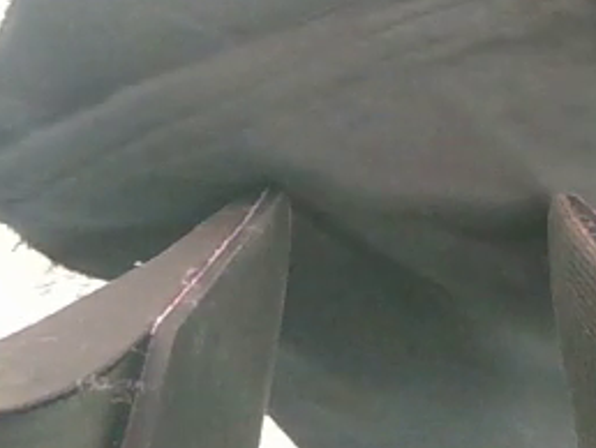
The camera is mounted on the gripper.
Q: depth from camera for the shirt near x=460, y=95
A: The shirt near x=460, y=95 lies at roughly 15 centimetres from the camera.
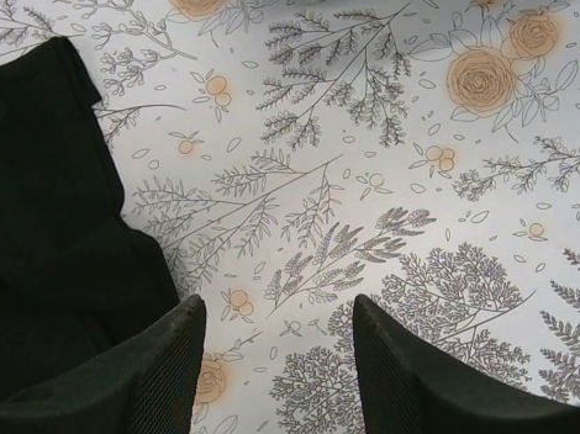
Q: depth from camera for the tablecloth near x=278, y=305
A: The tablecloth near x=278, y=305 lies at roughly 28 centimetres from the camera.
